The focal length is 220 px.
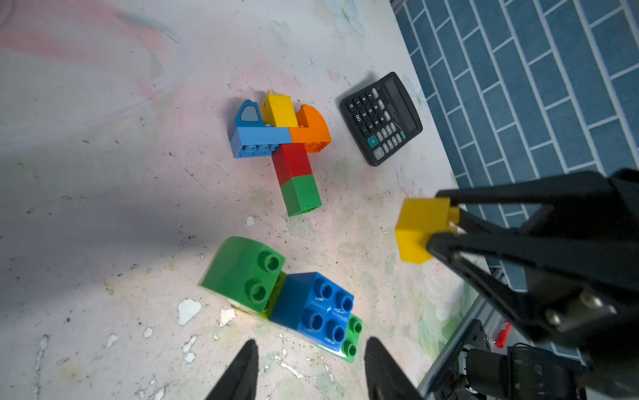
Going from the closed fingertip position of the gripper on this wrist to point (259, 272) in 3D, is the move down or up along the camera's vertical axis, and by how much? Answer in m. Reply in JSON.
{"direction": "up", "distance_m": 0.021}

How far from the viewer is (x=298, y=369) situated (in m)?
0.246

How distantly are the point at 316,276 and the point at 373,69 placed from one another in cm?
46.9

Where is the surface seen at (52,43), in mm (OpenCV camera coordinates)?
(-223, -139, 193)

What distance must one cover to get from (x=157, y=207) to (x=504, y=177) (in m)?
0.690

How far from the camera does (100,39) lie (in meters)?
0.212

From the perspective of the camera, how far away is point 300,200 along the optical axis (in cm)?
25.6

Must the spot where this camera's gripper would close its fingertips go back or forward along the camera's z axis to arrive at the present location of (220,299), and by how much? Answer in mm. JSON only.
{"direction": "forward", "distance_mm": 125}

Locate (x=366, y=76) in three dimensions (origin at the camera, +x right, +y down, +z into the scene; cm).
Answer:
(10.6, -25.2, 43.7)

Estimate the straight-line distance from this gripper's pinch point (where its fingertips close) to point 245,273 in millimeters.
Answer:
49

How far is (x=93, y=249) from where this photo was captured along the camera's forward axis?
179 mm

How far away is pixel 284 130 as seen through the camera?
0.264 metres

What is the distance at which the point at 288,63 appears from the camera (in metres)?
0.335

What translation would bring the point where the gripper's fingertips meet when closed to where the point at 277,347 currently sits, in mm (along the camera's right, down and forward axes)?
(-37, 82, 144)

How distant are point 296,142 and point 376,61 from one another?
0.337 meters

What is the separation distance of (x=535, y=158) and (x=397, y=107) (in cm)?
34.0

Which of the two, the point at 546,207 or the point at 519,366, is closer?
the point at 546,207

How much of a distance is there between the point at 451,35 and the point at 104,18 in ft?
2.188

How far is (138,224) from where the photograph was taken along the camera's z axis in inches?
7.81

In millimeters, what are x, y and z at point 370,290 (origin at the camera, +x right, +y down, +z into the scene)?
(86, 104, 327)

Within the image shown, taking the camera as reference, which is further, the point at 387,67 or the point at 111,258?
the point at 387,67

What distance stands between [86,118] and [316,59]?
312 mm

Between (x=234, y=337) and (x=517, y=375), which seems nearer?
(x=234, y=337)

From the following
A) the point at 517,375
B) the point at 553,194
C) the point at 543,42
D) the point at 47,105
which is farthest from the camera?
the point at 543,42

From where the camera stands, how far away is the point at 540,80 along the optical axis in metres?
0.449

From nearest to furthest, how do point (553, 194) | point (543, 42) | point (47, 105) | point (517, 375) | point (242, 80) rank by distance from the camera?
1. point (553, 194)
2. point (47, 105)
3. point (242, 80)
4. point (517, 375)
5. point (543, 42)

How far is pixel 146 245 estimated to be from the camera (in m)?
0.198
